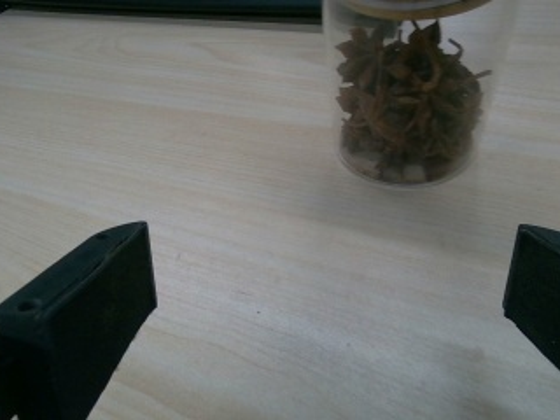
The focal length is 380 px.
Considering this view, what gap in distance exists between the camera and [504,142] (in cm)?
16.4

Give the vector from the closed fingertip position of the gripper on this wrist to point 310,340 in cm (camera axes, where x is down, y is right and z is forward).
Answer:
(3.7, -0.2, 1.4)

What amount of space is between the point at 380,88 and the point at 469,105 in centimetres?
3.3

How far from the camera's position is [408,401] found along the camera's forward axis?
110mm

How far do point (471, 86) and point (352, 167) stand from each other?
5.7cm

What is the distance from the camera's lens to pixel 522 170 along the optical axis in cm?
15.3

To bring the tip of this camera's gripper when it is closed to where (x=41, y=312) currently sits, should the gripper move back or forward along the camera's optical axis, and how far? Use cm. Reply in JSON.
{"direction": "back", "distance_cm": 5.4}

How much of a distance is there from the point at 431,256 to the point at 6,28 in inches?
16.47

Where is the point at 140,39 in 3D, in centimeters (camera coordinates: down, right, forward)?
(-12.9, -10.5, 29.0)

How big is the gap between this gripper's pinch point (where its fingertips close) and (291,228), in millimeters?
45

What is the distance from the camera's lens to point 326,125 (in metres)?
0.191

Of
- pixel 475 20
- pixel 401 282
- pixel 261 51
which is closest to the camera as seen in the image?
pixel 475 20

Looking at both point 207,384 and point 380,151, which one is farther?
point 380,151

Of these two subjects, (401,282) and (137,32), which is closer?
(401,282)

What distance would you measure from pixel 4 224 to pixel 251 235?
12.5cm

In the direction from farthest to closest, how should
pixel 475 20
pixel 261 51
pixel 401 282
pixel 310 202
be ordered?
1. pixel 261 51
2. pixel 310 202
3. pixel 401 282
4. pixel 475 20

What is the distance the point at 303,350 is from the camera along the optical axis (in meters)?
0.124

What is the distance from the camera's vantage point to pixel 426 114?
0.429 ft

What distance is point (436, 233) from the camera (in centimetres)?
14.3

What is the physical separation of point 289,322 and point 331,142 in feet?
0.298

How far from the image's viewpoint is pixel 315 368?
0.120m

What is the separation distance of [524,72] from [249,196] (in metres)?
0.155

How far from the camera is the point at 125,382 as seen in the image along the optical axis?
0.420 ft

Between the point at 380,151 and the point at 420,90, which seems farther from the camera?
the point at 380,151

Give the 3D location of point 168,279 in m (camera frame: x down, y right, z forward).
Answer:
(0.027, -0.044, 0.151)

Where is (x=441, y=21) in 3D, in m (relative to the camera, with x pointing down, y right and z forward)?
(-0.053, 0.046, 0.106)

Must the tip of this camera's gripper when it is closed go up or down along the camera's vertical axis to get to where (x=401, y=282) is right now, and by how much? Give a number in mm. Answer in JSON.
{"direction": "down", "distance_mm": 19}
